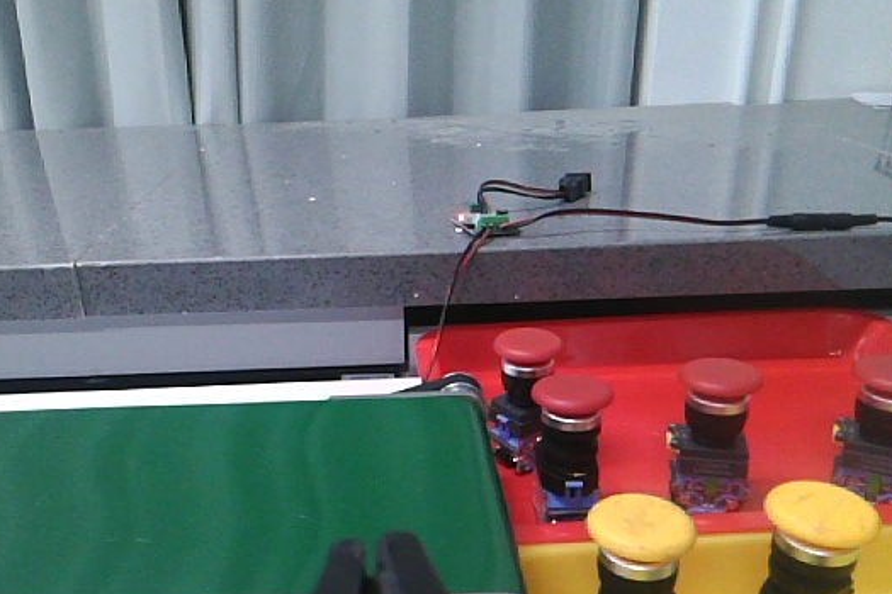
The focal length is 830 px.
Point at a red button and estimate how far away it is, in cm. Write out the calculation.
Location: (566, 394)
Edges: (532, 392), (612, 398)
Span in pixels = √((612 - 532)² + (398 - 392)²) = 80 px
Actual span ≈ 3.7 cm
Depth = focal length · actual span / span in pixels = 830 · 3.7 / 80 = 38.4 cm
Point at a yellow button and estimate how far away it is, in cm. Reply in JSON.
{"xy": [641, 528], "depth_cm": 30.5}
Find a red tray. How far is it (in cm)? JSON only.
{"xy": [804, 350], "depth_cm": 59.7}
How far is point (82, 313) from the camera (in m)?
0.575
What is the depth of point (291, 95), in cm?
116.1
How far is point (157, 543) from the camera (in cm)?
32.3
